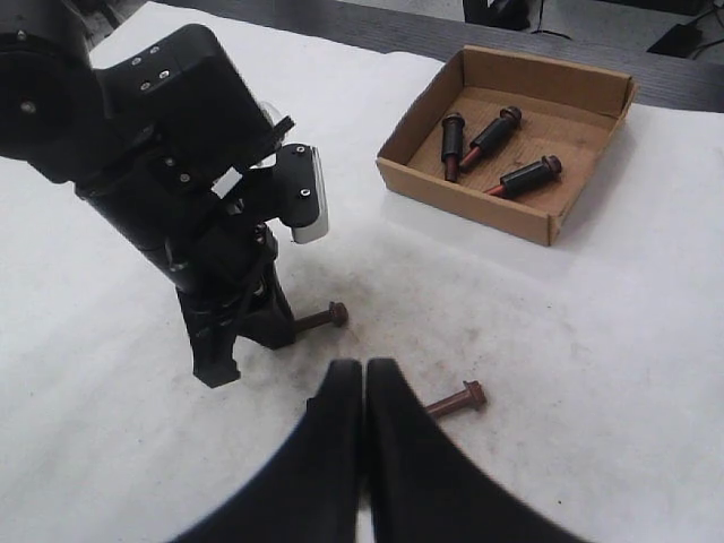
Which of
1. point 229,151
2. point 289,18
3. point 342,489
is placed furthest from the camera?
point 289,18

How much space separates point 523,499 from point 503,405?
57 mm

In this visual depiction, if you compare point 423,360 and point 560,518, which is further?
point 423,360

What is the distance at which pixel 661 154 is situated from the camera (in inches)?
17.55

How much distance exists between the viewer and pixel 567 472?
33.5cm

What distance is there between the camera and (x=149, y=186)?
0.282 metres

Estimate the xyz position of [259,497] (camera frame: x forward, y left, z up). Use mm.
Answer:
(69, 13, -31)

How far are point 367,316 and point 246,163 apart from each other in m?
0.172

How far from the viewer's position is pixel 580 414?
352mm

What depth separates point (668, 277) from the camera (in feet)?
1.270

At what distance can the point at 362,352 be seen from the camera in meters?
0.412

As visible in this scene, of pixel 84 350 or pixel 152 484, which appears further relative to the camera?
pixel 84 350

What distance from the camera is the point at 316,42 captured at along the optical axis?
65.0cm

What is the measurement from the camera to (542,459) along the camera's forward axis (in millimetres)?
343

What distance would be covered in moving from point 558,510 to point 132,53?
709 mm

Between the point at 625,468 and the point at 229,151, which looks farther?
the point at 625,468

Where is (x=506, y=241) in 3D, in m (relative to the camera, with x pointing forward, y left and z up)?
(0.436, -0.113, 0.004)

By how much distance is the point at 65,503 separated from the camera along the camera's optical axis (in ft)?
1.321

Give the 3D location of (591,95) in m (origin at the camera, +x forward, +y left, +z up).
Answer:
(0.476, -0.194, 0.128)

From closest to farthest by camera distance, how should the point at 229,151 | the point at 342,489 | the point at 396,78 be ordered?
the point at 342,489 → the point at 229,151 → the point at 396,78

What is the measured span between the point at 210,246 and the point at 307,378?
0.481ft

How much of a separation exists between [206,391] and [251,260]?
0.146m

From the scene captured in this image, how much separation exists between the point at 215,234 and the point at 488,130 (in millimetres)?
271
